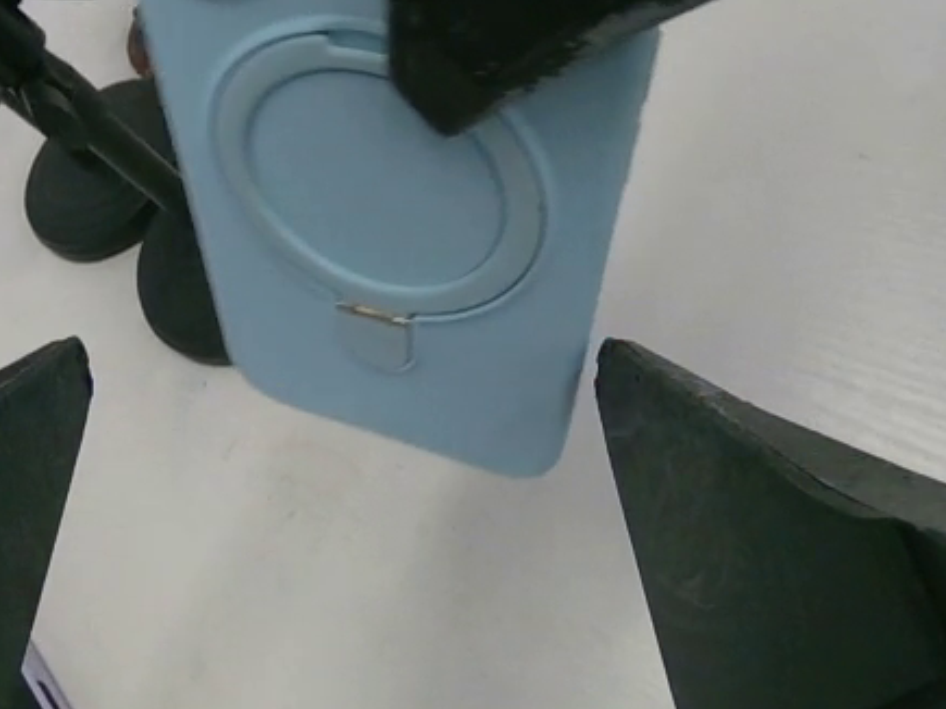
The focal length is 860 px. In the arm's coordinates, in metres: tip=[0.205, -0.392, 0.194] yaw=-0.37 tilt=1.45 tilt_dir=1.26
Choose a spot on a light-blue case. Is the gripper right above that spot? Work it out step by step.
Light-blue case: pixel (405, 275)
Spot straight below the gripper: (408, 416)
Gap right in the picture ≈ 0.015 m
Gap up in the picture ≈ 0.012 m
Picture right, in the arm's axes = (cos(yaw), sin(yaw)) = (cos(-0.37), sin(-0.37)) = (0.932, -0.362)
Picture up, in the arm's axes = (-sin(yaw), cos(yaw)) = (0.362, 0.932)
Move = gap right × picture right + gap up × picture up = 0.015 × (0.932, -0.362) + 0.012 × (0.362, 0.932) = (0.018, 0.006) m
New position = tip + move = (0.205, -0.392) + (0.018, 0.006) = (0.223, -0.386) m
Distance to move = √(0.018² + 0.006²) = 0.019 m
Lined up (within 0.02 m)? 0.019 < 0.02, so yes
